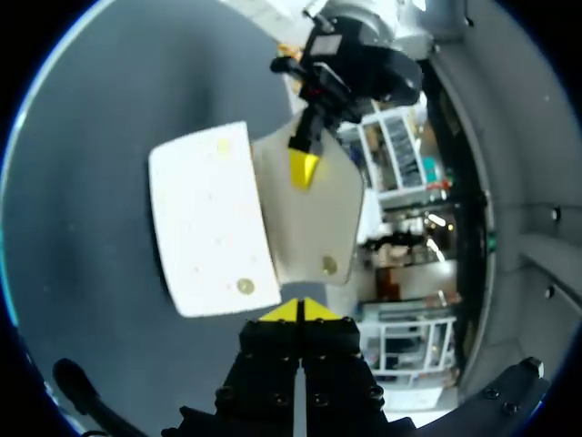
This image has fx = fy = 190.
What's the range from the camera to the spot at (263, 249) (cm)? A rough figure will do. around 20cm
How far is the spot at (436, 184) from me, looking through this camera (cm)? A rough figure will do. around 206cm
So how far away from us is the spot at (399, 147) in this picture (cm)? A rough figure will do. around 230cm
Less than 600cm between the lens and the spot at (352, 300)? yep
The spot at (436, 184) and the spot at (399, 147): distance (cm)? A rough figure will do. around 73cm
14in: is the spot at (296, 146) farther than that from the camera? nope
